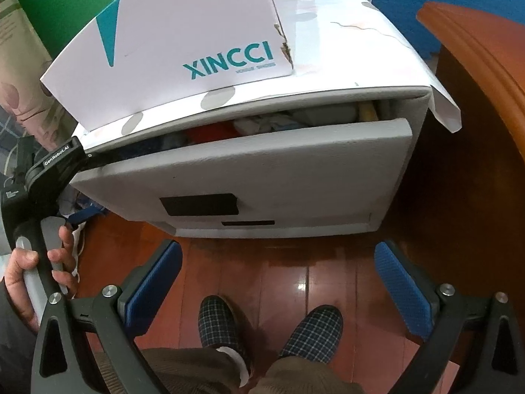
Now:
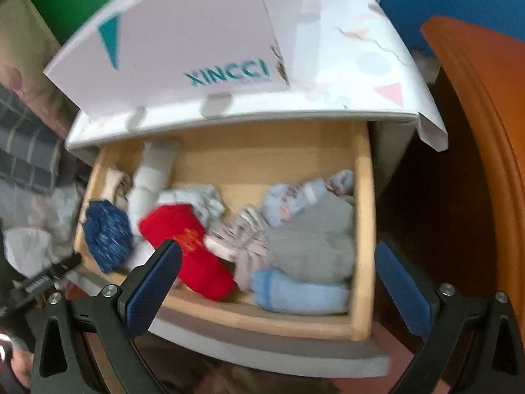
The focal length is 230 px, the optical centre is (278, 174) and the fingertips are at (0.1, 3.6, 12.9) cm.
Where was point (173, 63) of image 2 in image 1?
[172, 54]
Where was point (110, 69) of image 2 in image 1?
[106, 66]
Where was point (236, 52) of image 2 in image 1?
[238, 35]
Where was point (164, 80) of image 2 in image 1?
[162, 74]
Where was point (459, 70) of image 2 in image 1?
[463, 46]
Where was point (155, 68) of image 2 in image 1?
[153, 61]
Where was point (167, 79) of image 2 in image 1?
[165, 73]
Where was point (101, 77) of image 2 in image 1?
[97, 77]
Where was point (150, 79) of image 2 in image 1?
[147, 75]
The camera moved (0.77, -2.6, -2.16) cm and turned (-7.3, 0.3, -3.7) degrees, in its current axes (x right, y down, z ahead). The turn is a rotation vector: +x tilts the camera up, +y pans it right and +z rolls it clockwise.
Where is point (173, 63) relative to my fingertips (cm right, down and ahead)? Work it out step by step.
Match in image 1: (172, 54)
Lens distortion: too large to triangulate
Estimated depth ≈ 14.8 cm
Right of the camera ≈ -8.0 cm
Down from the camera ≈ -8.5 cm
Offset = (right, down, depth) - fingertips = (-8.0, -8.5, 14.8) - (0.1, 3.6, 12.9) = (-8.1, -12.1, 1.9) cm
Between the fingers? no
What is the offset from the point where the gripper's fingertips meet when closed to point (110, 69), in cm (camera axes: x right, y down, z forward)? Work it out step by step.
Match in image 1: (106, 66)
Lens distortion: too large to triangulate
Estimated depth ≈ 15.1 cm
Right of the camera ≈ -15.3 cm
Down from the camera ≈ -9.5 cm
Offset = (right, down, depth) - fingertips = (-15.3, -9.5, 15.1) - (0.1, 3.6, 12.9) = (-15.4, -13.1, 2.2) cm
Between the fingers? no
